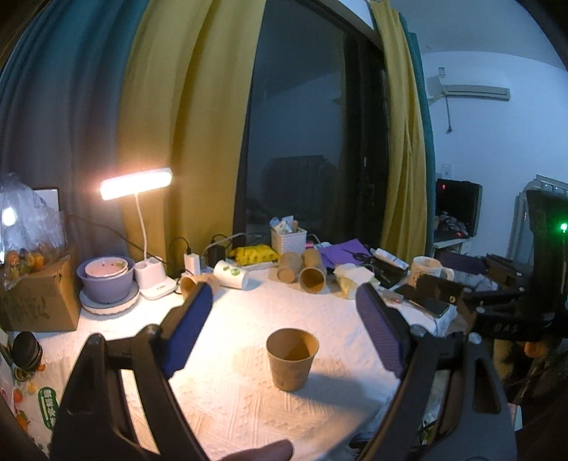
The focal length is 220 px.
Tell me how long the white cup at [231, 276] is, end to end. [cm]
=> roughly 9.5 cm
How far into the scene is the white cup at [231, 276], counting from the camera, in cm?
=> roughly 55.0 cm
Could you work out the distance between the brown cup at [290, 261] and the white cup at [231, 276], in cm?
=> roughly 17.8 cm
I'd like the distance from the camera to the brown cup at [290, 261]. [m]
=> roughly 0.628 m
